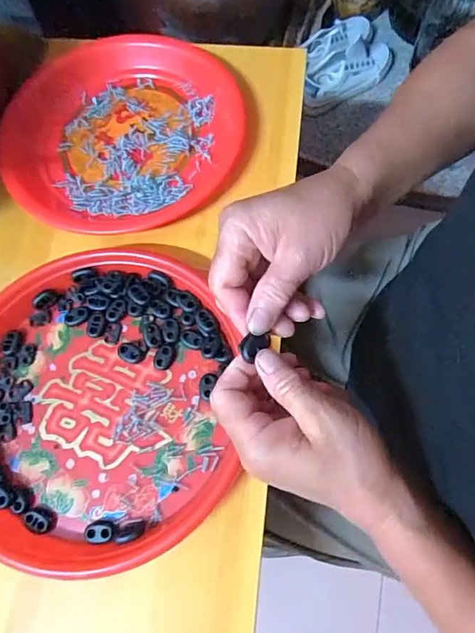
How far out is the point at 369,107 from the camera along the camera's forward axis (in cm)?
97.0

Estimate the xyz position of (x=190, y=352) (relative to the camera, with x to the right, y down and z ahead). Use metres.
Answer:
(-0.036, 0.029, 0.377)

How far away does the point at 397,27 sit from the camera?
105.7cm

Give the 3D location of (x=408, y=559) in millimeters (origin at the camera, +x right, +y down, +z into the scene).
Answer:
(91, 127, 231)

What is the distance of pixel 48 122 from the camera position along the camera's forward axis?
466 millimetres

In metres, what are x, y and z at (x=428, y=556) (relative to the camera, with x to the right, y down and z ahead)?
(0.101, 0.125, 0.228)

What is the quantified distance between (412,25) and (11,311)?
1146 millimetres

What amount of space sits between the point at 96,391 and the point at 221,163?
23.5cm

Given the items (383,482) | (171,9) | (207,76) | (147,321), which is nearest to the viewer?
(383,482)

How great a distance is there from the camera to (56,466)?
364 mm

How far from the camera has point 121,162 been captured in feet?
1.47

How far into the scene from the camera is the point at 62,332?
398 mm

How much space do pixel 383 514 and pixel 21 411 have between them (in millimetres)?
290

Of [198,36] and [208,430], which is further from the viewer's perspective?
[198,36]

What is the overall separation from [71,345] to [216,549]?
0.20 m

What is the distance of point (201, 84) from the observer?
0.46 m

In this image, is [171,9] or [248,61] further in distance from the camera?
[171,9]

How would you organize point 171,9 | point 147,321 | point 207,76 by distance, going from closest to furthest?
point 147,321 < point 207,76 < point 171,9

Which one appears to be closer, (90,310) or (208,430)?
(208,430)

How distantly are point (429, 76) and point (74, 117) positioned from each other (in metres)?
0.35

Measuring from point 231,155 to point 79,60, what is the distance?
20.0 centimetres

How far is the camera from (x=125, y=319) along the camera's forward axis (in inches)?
15.43

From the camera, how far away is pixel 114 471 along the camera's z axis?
14.04 inches
